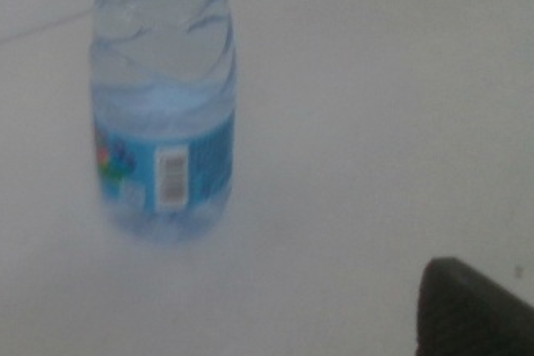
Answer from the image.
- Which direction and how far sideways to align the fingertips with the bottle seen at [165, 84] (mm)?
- left: 3 millimeters
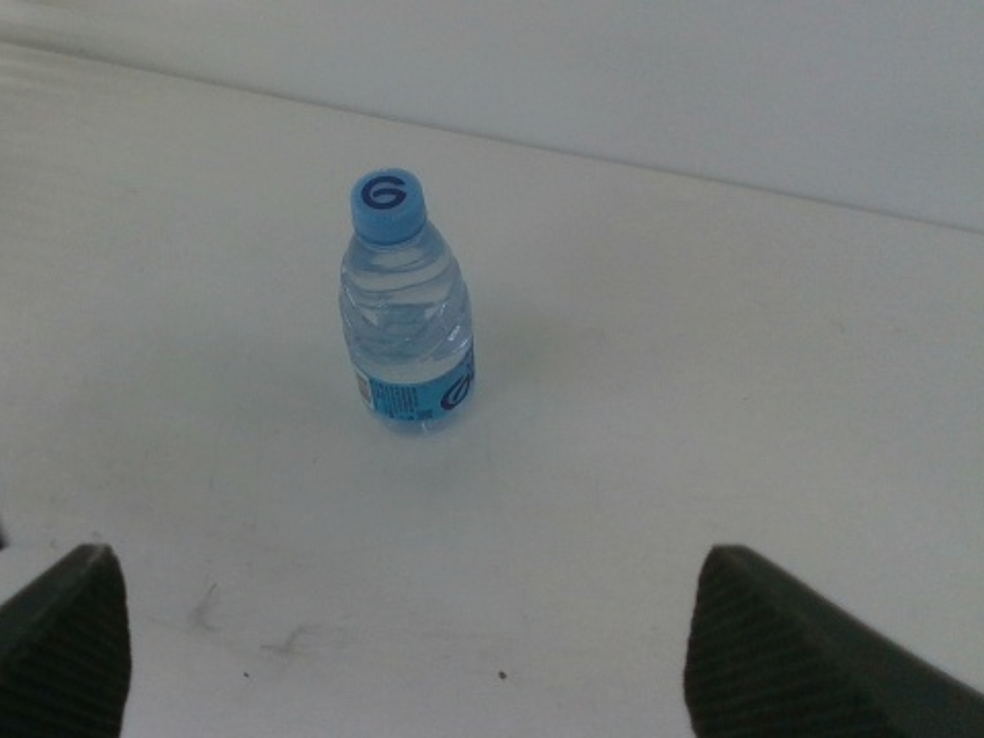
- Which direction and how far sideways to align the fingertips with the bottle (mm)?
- right: 15 millimeters
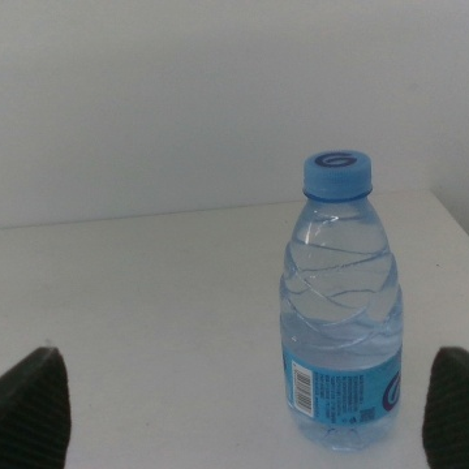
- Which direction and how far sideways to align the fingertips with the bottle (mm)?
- right: 53 millimeters
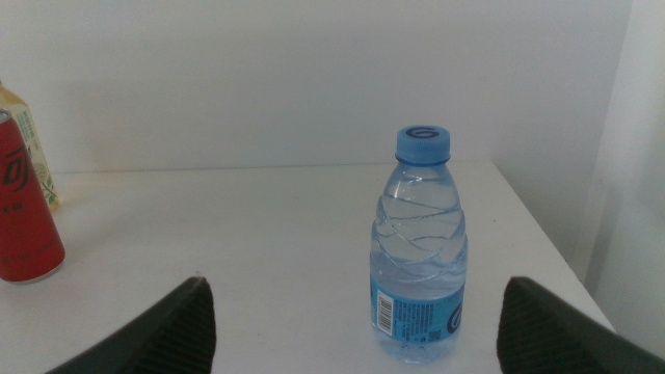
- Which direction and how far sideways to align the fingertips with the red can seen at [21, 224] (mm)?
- left: 280 millimeters
